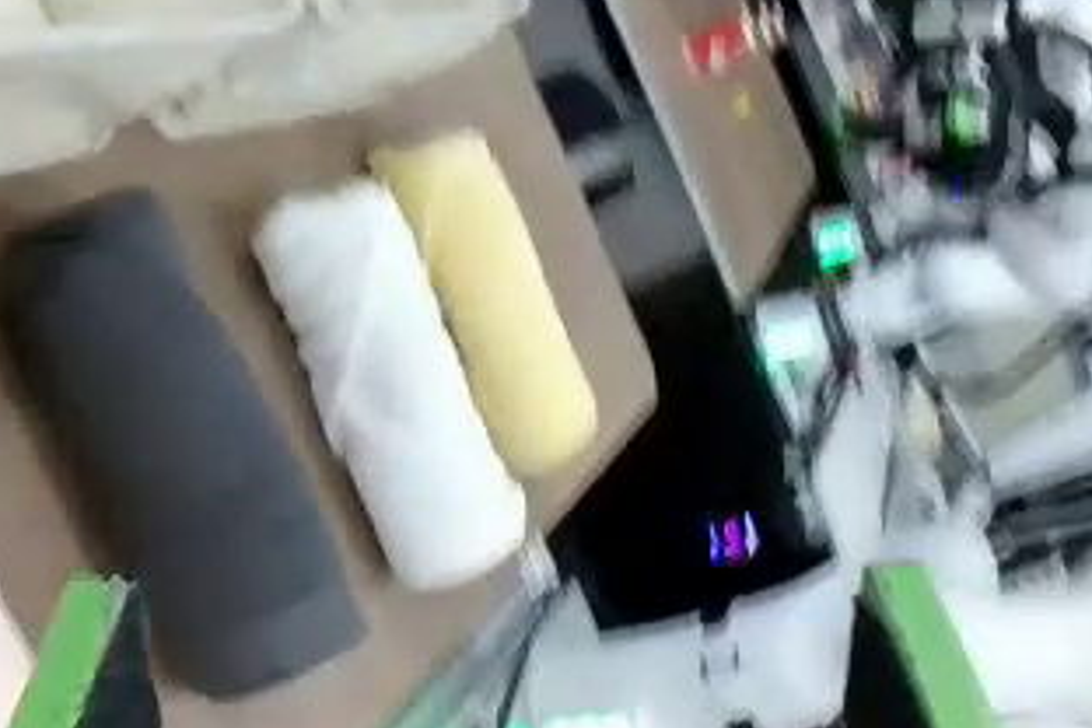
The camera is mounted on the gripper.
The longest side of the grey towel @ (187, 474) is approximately 197mm.
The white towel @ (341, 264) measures 76mm across.
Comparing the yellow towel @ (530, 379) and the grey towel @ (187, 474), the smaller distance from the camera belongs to the grey towel.
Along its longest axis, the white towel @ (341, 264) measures 215mm.
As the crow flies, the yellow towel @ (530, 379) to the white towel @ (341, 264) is 217mm.
